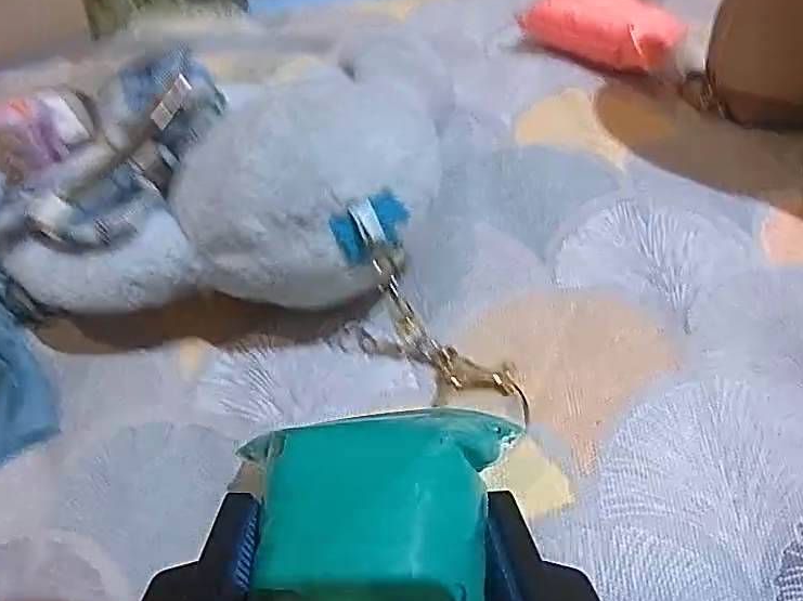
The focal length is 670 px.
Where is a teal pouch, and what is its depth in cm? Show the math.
Location: (371, 525)
Opposite edges: (251, 574), (484, 549)
Size in pixels = sqrt((484 - 251)^2 + (574 - 549)^2) = 234 px
True size ≈ 3.7 cm
Distance from the camera = focal length * true size / size in pixels = 670 * 3.7 / 234 = 10.6 cm
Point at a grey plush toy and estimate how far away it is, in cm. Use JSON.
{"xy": [312, 191], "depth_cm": 13.7}
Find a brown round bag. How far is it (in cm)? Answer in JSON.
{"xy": [788, 27], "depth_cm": 17.2}
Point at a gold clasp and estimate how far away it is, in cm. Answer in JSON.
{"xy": [479, 376], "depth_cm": 15.8}
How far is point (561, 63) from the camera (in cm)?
24.5
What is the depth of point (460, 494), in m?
0.108
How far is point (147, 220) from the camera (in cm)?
15.8
